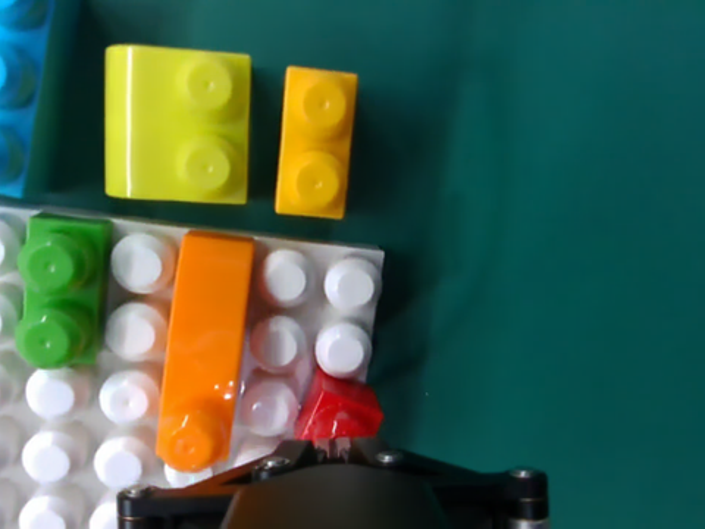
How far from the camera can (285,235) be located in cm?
34.2

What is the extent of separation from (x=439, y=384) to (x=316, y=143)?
157mm

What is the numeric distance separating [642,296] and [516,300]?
73mm

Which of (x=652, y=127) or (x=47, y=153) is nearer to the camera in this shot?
(x=47, y=153)

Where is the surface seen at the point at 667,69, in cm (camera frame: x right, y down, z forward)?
(16.6, -10.3, 35.6)

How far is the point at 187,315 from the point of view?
11.31 inches

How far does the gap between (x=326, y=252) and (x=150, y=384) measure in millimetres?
103

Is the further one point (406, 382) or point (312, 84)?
point (406, 382)

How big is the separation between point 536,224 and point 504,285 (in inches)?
1.47

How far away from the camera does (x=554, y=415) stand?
38.1cm

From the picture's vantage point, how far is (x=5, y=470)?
312 mm

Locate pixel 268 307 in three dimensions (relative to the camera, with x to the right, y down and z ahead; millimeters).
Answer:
(-40, 21, 312)

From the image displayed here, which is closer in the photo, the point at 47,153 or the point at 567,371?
the point at 47,153

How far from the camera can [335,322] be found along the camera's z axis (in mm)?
316

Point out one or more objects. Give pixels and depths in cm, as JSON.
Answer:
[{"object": "red block", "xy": [340, 409], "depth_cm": 29.8}, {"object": "orange block", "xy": [204, 348], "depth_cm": 28.8}]

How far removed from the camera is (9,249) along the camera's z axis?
285mm

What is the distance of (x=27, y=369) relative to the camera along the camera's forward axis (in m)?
0.304

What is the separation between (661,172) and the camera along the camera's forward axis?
365mm
